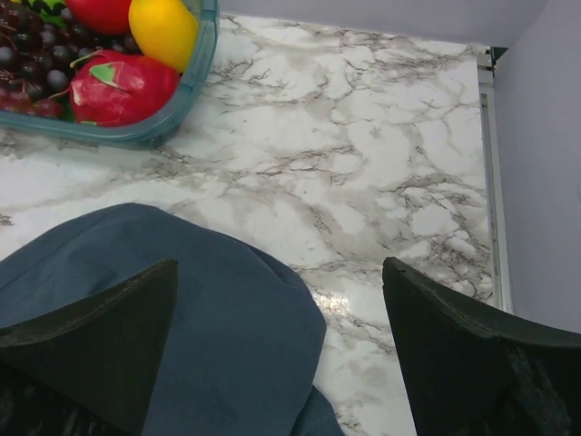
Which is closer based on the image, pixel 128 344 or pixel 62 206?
pixel 128 344

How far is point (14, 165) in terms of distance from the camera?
1.361 ft

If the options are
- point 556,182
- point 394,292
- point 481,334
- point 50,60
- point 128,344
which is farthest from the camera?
point 556,182

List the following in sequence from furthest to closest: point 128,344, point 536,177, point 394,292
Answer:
point 536,177 → point 394,292 → point 128,344

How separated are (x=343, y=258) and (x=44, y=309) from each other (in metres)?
0.307

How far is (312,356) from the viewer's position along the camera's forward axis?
14.40 inches

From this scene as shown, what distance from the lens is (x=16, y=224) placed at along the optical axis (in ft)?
1.300

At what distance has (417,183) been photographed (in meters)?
0.441

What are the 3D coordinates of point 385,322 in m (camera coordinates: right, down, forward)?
(0.102, 0.113, 0.392)

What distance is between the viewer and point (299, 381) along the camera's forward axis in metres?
0.358

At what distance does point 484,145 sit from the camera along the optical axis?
475 mm

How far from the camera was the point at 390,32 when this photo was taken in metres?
0.504

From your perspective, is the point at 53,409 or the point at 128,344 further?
the point at 128,344

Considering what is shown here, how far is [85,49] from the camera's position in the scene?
15.47 inches

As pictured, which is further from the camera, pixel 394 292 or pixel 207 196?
pixel 207 196

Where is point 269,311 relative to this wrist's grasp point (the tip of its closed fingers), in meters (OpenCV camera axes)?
(-0.019, 0.076, 0.226)

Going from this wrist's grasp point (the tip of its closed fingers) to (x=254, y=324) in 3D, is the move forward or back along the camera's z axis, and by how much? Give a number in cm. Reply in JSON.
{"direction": "forward", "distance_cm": 22.7}

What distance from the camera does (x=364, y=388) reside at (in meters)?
0.372

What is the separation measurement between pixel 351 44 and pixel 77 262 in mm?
433

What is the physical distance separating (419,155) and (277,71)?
0.714ft

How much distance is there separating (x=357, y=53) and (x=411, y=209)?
23.3 cm

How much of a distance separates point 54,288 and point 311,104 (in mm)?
353

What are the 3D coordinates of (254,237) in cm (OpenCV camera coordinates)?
(-4.4, 2.0, 41.0)

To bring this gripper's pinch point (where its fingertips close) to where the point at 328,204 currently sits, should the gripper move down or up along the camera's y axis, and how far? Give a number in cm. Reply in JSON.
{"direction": "up", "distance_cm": 3.8}

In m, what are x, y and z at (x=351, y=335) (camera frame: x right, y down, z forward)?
(0.064, 0.125, 0.386)

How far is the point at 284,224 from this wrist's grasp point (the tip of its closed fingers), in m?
0.267

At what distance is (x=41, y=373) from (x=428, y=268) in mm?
401
